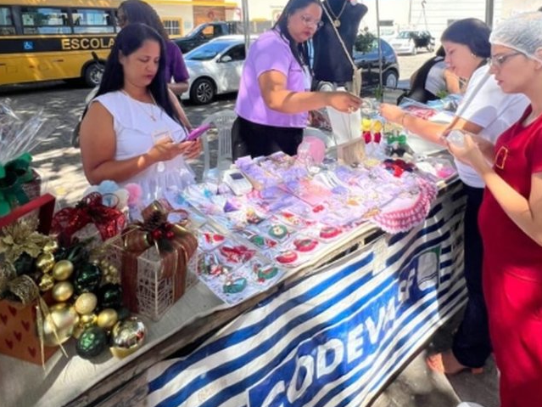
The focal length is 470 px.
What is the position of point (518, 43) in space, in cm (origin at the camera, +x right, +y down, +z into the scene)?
(70, -45, 132)

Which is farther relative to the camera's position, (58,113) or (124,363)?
(58,113)

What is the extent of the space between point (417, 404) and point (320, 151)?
4.16 ft

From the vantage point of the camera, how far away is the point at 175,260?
123cm

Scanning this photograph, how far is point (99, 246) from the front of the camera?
48.6 inches

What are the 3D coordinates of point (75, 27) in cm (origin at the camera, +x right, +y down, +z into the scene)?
(-488, -438, 1202)

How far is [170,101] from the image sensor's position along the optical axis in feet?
7.18

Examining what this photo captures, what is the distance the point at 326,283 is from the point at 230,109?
827 cm

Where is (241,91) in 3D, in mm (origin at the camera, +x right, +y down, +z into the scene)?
(-158, -601, 2551)

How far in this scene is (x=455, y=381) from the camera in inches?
88.6

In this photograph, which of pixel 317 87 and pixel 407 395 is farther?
pixel 317 87

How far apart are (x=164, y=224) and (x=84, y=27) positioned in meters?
12.7

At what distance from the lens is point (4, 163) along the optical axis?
118 centimetres

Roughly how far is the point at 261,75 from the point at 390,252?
101 centimetres

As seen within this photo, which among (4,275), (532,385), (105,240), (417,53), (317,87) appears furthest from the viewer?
(417,53)

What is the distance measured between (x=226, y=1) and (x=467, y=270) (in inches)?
965

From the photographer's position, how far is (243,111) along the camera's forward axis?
2.57m

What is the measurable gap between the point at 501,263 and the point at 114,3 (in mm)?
13368

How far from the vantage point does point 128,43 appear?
1.89 m

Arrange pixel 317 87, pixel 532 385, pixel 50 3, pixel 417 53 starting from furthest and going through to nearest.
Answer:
pixel 417 53 > pixel 50 3 > pixel 317 87 > pixel 532 385

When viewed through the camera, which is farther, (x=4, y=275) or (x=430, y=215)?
(x=430, y=215)

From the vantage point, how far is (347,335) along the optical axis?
1.78 m

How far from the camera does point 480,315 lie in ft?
6.90
